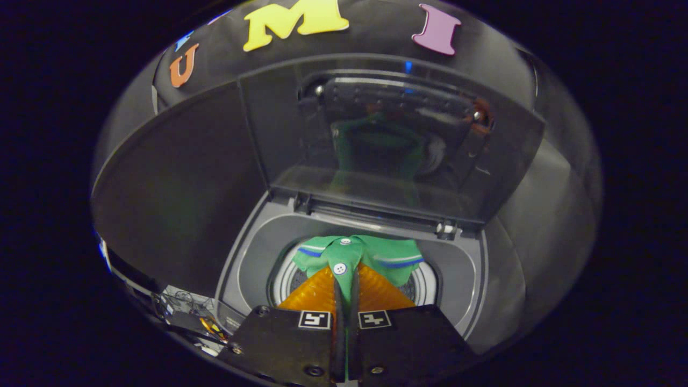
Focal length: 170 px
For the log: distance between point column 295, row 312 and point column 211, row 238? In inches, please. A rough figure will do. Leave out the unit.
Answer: 10
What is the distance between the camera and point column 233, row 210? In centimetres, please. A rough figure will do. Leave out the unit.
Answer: 28
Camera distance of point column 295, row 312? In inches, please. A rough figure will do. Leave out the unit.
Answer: 3
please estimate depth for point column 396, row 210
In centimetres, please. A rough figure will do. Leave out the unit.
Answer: 24
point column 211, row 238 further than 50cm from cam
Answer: No
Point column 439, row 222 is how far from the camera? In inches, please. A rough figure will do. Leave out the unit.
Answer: 9
